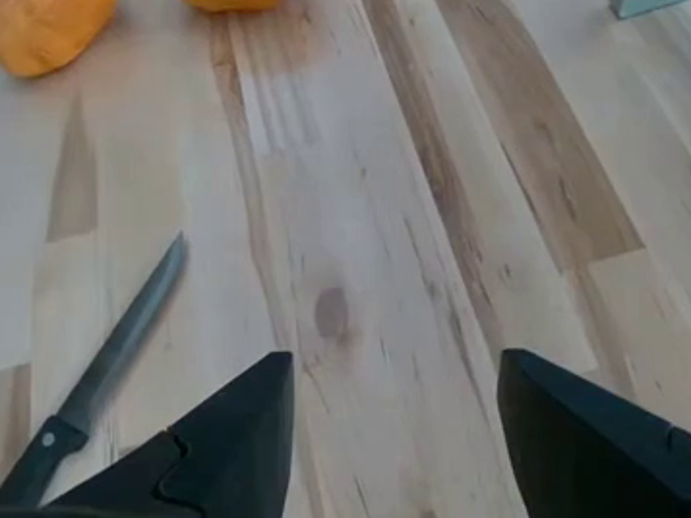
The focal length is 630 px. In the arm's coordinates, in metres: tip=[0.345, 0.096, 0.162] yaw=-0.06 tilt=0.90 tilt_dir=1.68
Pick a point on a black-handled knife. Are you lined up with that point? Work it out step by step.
Black-handled knife: at (93, 381)
Going straight down, the gripper lands at: (461, 516)
Gap right in the picture ≈ -0.169 m
Gap up in the picture ≈ 0.062 m
Picture right, in the arm's axes = (cos(yaw), sin(yaw)) = (cos(-0.06), sin(-0.06)) = (0.998, -0.060)
Picture up, in the arm's axes = (-sin(yaw), cos(yaw)) = (0.060, 0.998)
Move = gap right · picture right + gap up · picture up = -0.169 · (0.998, -0.060) + 0.062 · (0.060, 0.998) = (-0.165, 0.072) m
New position = tip + move = (0.345, 0.096) + (-0.165, 0.072) = (0.180, 0.168) m
Length of the move = √((-0.165)² + 0.072²) = 0.180 m
Lined up (within 0.02 m)? 0.180 ≥ 0.02, so no
